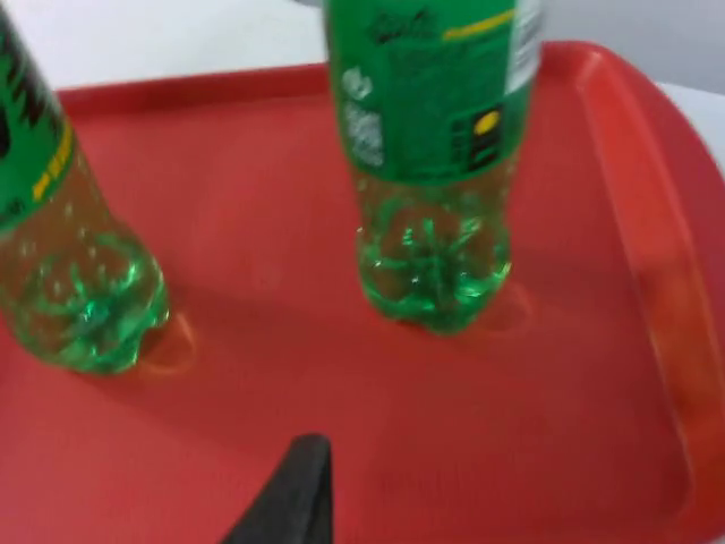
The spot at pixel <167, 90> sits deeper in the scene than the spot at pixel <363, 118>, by 18.0cm.
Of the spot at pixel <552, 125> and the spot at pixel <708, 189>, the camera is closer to the spot at pixel <708, 189>.
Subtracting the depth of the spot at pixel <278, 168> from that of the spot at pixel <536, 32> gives -16.7cm.
